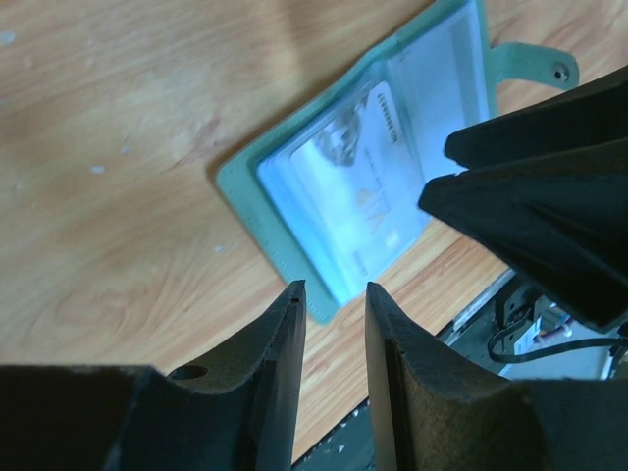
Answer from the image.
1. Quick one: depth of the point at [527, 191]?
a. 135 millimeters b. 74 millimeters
a.
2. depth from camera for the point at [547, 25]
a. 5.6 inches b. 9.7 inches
b.
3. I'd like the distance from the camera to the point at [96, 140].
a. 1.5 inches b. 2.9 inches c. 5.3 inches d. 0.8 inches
c.
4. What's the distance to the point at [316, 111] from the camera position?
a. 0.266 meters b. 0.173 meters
b.
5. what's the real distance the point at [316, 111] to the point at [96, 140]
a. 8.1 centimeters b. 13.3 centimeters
a.
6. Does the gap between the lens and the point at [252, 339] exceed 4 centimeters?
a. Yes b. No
a.
